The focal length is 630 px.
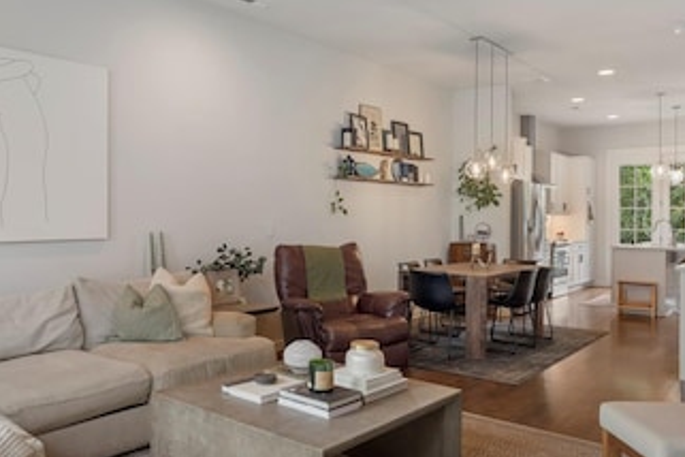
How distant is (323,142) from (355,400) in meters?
3.73

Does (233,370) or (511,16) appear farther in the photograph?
(511,16)

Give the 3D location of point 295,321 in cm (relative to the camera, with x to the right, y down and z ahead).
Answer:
(-35, 67, 460)

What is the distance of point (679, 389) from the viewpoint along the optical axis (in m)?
4.63

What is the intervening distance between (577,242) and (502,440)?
746 centimetres

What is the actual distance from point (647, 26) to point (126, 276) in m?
4.65

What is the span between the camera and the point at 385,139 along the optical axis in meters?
6.72

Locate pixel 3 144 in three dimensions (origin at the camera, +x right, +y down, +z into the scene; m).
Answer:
(-1.99, -0.49, 3.57)

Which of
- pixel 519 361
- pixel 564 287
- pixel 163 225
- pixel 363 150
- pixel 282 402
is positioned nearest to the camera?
pixel 282 402

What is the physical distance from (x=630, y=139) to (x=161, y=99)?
342 inches

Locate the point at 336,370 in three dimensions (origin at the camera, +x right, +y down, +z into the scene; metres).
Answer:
(-0.04, 0.63, 2.85)

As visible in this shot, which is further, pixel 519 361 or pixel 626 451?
pixel 519 361

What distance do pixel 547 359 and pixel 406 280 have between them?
4.97 ft

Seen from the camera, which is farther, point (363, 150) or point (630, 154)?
point (630, 154)

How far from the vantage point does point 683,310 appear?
4320 mm

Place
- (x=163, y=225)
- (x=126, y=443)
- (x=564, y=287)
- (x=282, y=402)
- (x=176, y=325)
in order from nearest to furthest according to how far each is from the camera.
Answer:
1. (x=282, y=402)
2. (x=126, y=443)
3. (x=176, y=325)
4. (x=163, y=225)
5. (x=564, y=287)

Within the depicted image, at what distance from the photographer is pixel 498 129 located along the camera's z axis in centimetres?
790

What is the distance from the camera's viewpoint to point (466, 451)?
336 centimetres

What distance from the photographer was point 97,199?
4.07m

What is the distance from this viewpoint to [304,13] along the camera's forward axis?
5099mm

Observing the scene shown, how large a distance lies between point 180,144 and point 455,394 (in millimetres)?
2802

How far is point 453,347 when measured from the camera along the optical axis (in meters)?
5.91

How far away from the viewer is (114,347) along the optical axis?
11.8 ft
